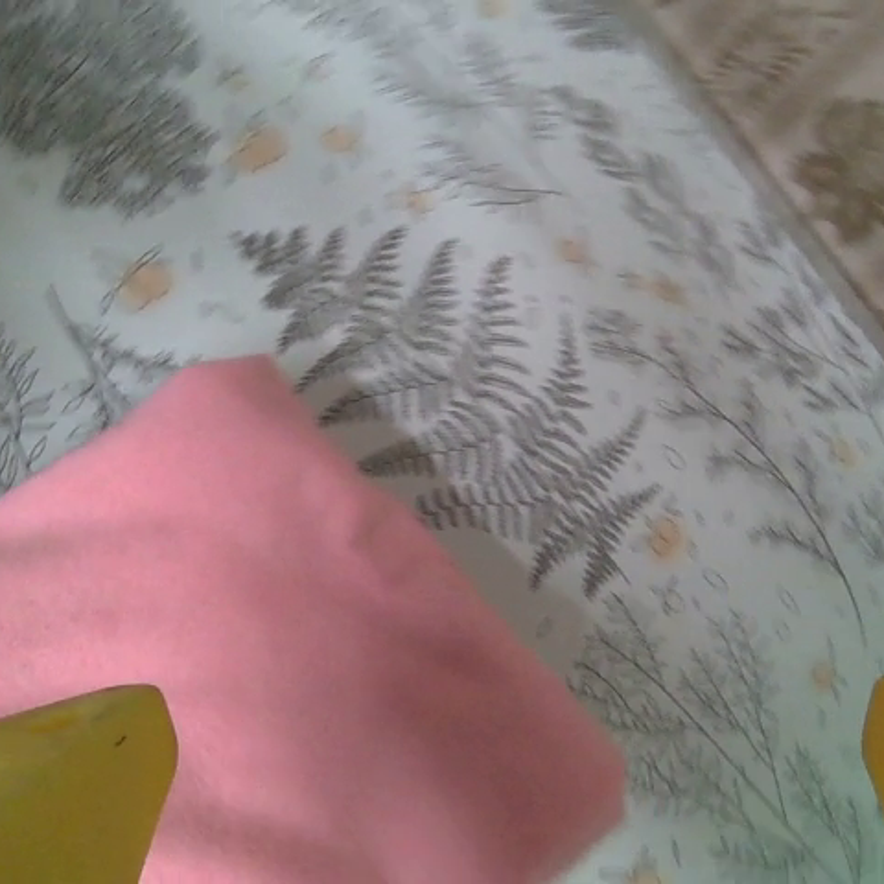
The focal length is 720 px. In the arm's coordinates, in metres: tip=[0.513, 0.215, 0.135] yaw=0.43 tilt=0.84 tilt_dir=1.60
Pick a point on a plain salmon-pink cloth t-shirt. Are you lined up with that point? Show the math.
Plain salmon-pink cloth t-shirt: pixel (372, 735)
Spot straight below the gripper: (373, 703)
Error right in the picture ≈ 0.000 m
Error up in the picture ≈ -0.007 m
Picture right, in the arm's axes = (cos(yaw), sin(yaw)) = (cos(0.43), sin(0.43)) = (0.909, 0.417)
Picture up, in the arm's axes = (-sin(yaw), cos(yaw)) = (-0.417, 0.909)
Move = error right × picture right + error up × picture up = 0.000 × (0.909, 0.417) + (-0.007) × (-0.417, 0.909) = (0.003, -0.006) m
New position = tip + move = (0.513, 0.215) + (0.003, -0.006) = (0.516, 0.209) m
Distance to move = √(0.003² + (-0.006)²) = 0.007 m
Lined up (within 0.02 m)? 0.007 < 0.02, so yes
